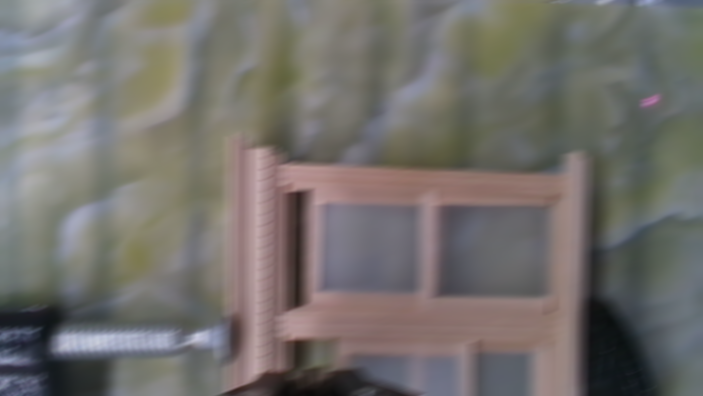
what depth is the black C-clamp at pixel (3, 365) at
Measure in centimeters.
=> About 23.7 cm
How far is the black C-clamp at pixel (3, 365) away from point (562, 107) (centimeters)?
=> About 25.7 cm
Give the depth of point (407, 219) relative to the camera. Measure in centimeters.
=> About 27.2 cm
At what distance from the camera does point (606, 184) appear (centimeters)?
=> About 28.4 cm
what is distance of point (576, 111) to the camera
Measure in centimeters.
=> About 28.2 cm
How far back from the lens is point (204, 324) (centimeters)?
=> About 27.0 cm
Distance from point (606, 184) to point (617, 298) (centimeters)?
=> About 5.2 cm
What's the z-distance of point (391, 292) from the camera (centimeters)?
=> About 27.2 cm
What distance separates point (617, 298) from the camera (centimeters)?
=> About 28.6 cm
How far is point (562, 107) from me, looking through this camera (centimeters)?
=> About 28.1 cm
